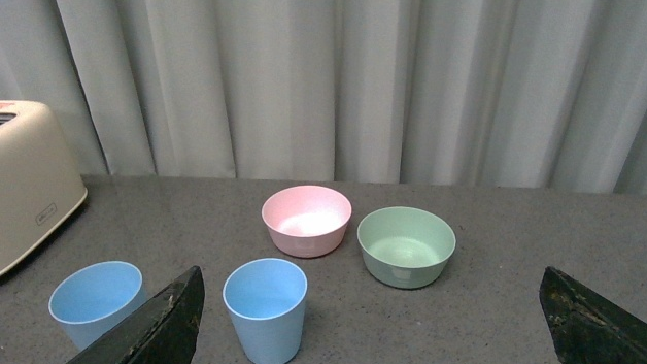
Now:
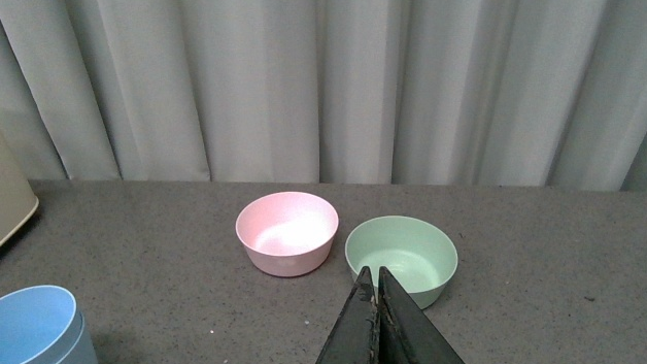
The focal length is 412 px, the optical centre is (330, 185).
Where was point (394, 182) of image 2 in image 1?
[401, 181]
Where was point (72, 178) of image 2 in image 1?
[113, 174]
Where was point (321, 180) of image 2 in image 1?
[336, 179]
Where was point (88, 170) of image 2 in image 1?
[127, 166]
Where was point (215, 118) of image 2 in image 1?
[243, 120]
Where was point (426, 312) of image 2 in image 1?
[427, 289]
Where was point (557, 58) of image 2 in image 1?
[549, 70]
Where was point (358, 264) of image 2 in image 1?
[368, 247]
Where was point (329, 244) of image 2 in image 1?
[343, 230]
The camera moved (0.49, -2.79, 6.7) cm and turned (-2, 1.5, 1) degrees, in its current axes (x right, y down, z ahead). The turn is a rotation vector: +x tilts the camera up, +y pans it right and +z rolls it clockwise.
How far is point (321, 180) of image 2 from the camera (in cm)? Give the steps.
In image 1: (336, 179)
Lens distortion: small
With the camera's turn undone = (336, 179) rotated by (2, -1.5, -1) degrees = (325, 165)
Disparity in y = 165 - 180 = -15 px
Pixels from centre = 165 - 185 = -20 px
Depth = (focal length · move down - pixels from centre · move ahead) / disparity = (412 · (-2.79) - (-20) · 6.7) / (-15) = (-1149.48 - (-134)) / (-15) = -1015.48 / (-15) = 67.7 cm
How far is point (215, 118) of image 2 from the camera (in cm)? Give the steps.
In image 1: (243, 120)
Lens distortion: small
With the camera's turn undone = (243, 120) rotated by (2, -1.5, -1) degrees = (230, 106)
Disparity in x = 230 - 215 = 15 px
Pixels from centre = 230 - 330 = -100 px
Depth = (focal length · move right - pixels from centre · move ahead) / disparity = (412 · 0.49 - (-100) · 6.7) / 15 = (201.88 - (-670)) / 15 = 871.88 / 15 = 58.1 cm
